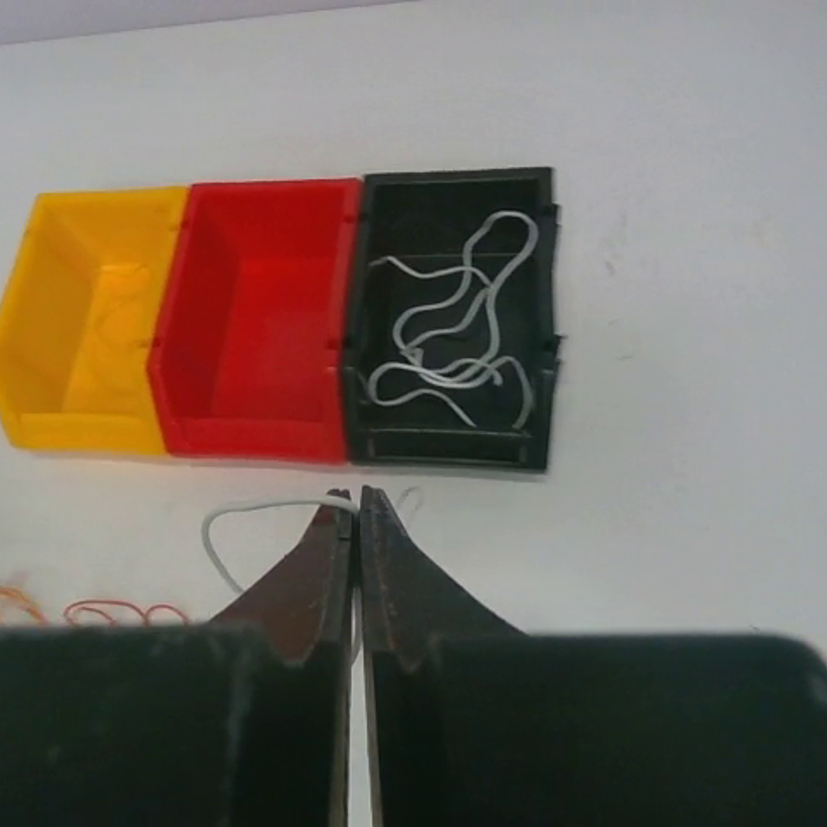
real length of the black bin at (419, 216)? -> 18.2 centimeters.
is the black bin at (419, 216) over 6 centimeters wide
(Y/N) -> Y.
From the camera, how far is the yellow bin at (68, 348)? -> 51.0 centimeters.
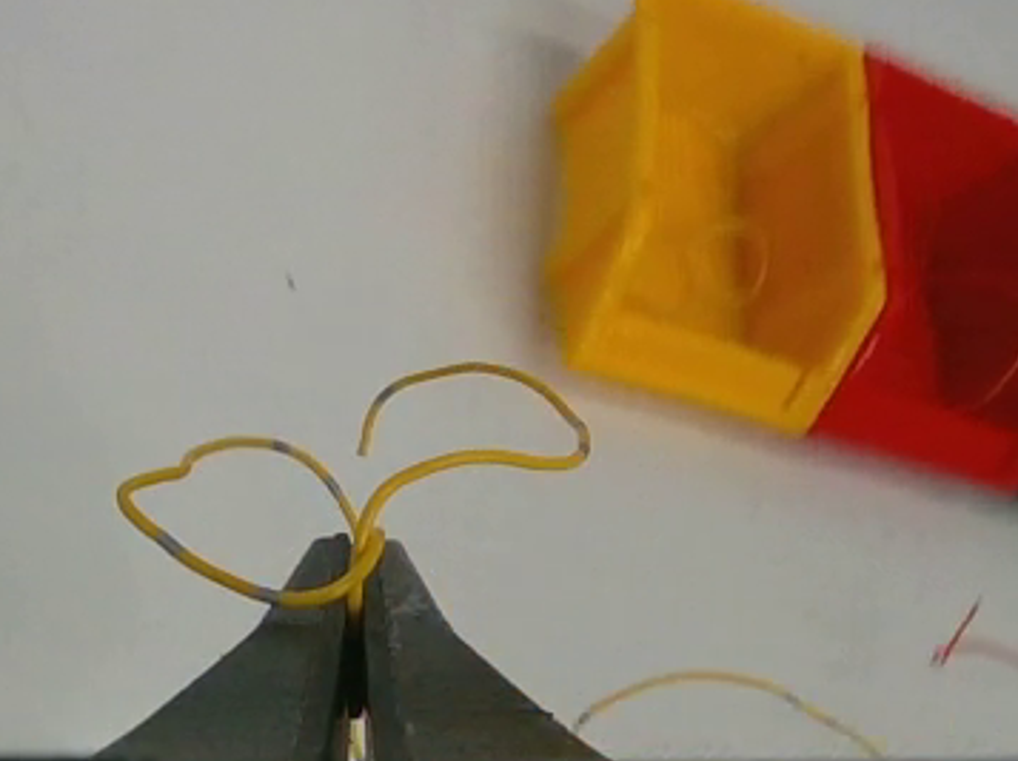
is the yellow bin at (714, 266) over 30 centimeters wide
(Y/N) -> N.
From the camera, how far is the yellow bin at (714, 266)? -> 52.8 centimeters.
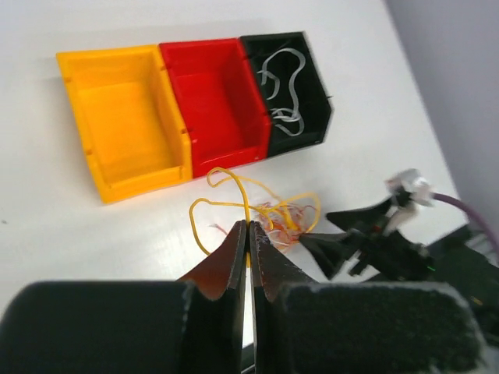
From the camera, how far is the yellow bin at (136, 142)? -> 43.9 centimeters.
